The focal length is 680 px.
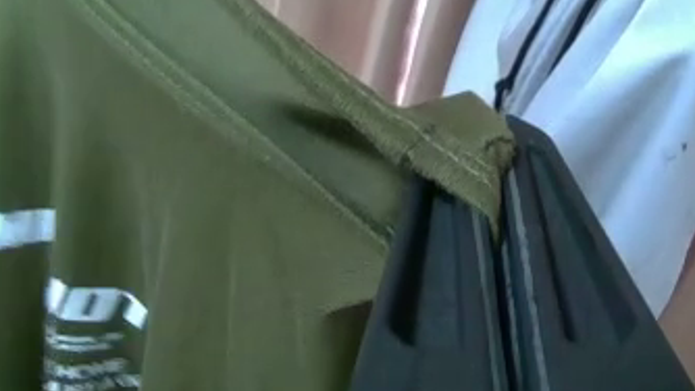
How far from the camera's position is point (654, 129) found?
0.310 metres

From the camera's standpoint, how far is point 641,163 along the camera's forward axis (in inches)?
12.57

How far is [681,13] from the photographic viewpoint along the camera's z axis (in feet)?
0.972

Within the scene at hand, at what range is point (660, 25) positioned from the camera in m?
0.304
